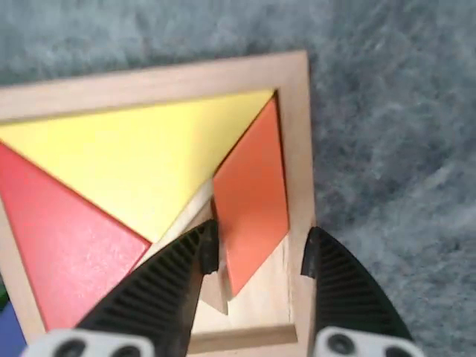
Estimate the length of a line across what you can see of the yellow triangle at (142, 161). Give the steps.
True span ≈ 5.2 cm
Endpoints: (135, 107), (153, 241)
Span in the image = √((153 − 135)² + (241 − 107)²) = 135 px
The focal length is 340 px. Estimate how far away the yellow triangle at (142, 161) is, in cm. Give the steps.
Distance from the camera = focal length × true span / span in the image = 340 × 5.2 / 135 = 13.1 cm
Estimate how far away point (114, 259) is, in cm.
13.6
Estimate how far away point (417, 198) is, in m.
0.13
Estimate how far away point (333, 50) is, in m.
0.11
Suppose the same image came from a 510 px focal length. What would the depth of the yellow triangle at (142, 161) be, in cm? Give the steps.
Distance from the camera = focal length × true span / span in the image = 510 × 5.2 / 135 = 19.6 cm
